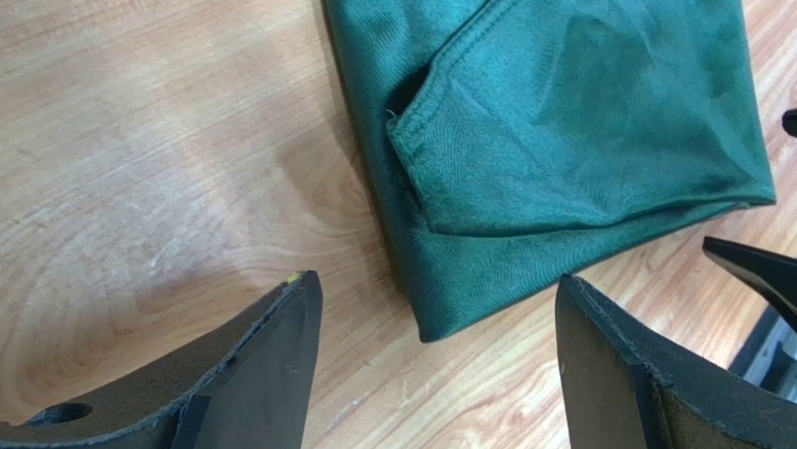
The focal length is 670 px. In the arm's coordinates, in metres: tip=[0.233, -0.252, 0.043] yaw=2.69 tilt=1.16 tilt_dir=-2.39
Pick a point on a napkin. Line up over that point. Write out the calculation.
Napkin: at (546, 64)
Where the gripper would land: (348, 294)
Offset right in the picture ≈ 0.077 m
Offset up in the picture ≈ 0.082 m
Picture right, in the arm's axes = (cos(yaw), sin(yaw)) = (cos(2.69), sin(2.69)) = (-0.900, 0.436)
Picture up, in the arm's axes = (-sin(yaw), cos(yaw)) = (-0.436, -0.900)
Move = offset right × picture right + offset up × picture up = 0.077 × (-0.900, 0.436) + 0.082 × (-0.436, -0.900) = (-0.105, -0.040) m
New position = tip + move = (0.233, -0.252) + (-0.105, -0.040) = (0.128, -0.292) m
Distance to move = √((-0.105)² + (-0.040)²) = 0.112 m
Lined up to begin with (within 0.02 m)? 0.112 ≥ 0.02, so no
